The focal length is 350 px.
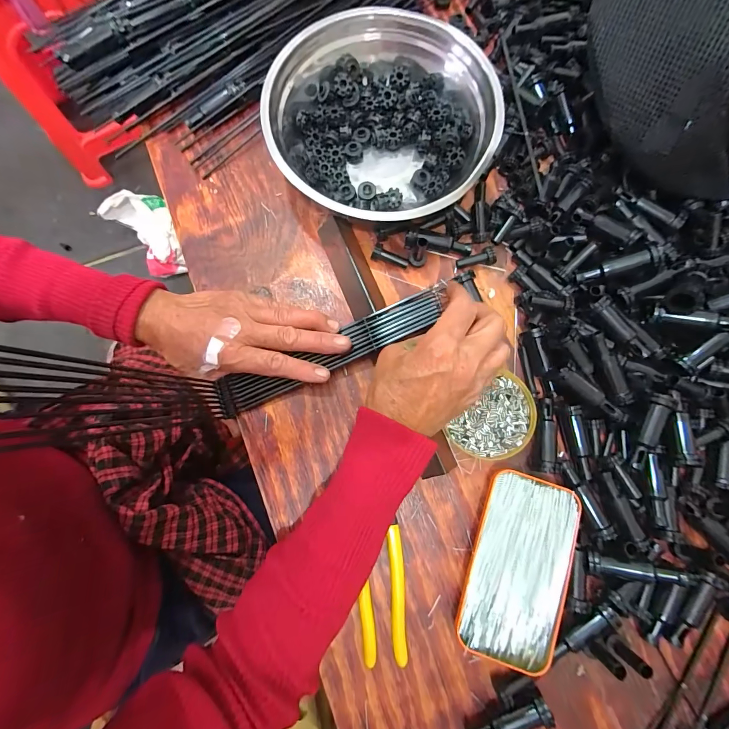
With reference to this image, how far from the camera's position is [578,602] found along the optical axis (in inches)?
11.05

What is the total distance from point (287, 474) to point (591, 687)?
0.307 m

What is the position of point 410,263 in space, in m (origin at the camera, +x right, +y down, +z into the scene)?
(0.046, -0.102, 0.357)

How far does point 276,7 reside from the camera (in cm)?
38.3

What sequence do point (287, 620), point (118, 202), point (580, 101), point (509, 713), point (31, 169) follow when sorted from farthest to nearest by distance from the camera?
point (31, 169)
point (118, 202)
point (580, 101)
point (509, 713)
point (287, 620)

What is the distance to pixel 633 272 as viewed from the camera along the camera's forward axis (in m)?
0.328

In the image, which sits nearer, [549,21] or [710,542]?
[710,542]

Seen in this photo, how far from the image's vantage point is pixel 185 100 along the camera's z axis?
387mm

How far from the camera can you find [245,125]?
1.279ft

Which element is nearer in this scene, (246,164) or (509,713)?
(509,713)

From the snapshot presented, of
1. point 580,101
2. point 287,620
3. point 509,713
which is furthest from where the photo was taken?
point 580,101

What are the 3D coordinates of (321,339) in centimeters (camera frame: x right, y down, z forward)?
(-3.8, -2.2, 31.4)

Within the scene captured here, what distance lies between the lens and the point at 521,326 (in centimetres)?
34.9

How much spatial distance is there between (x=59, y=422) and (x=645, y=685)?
628mm

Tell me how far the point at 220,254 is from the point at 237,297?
0.237ft

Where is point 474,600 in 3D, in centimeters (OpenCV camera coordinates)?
(9.0, 19.4, 29.0)

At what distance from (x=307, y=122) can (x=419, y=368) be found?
0.293 metres

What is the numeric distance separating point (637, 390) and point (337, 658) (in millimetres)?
346

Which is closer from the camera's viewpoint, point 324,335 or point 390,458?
point 390,458

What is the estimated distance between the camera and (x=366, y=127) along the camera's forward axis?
37.8 cm

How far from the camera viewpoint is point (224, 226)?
37.1cm

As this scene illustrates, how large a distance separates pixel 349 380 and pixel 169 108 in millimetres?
363

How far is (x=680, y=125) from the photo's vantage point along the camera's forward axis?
0.312 meters
